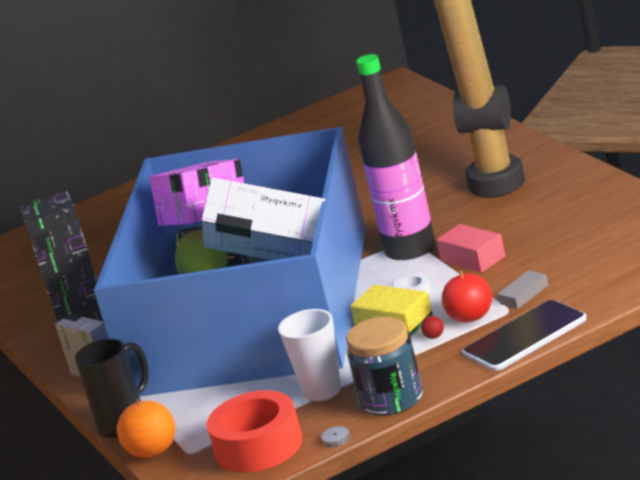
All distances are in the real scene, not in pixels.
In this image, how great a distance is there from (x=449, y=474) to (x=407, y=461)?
0.337 feet

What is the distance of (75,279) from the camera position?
9.691 ft

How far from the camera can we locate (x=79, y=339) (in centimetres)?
286.4

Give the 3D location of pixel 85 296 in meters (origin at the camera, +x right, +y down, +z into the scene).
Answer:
(-0.333, 0.080, 2.968)

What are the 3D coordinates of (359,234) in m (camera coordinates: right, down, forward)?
(0.058, -0.008, 3.059)

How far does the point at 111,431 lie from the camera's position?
2.74 meters

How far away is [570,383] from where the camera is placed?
4020 mm

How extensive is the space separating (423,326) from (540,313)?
15.6 centimetres

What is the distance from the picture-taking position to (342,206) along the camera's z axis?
2952 mm

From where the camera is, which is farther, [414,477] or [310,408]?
[414,477]

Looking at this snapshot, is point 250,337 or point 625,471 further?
point 625,471

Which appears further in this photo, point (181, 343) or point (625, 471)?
point (625, 471)

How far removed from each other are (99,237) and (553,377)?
1127 mm

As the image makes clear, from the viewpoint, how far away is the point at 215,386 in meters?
2.80

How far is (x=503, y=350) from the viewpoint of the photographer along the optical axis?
2.71 m

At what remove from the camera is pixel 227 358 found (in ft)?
9.12

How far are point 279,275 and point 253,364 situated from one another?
14.2 centimetres

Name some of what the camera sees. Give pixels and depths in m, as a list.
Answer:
- sponge (393, 305): 2.814 m
- box (259, 220): 2.825 m
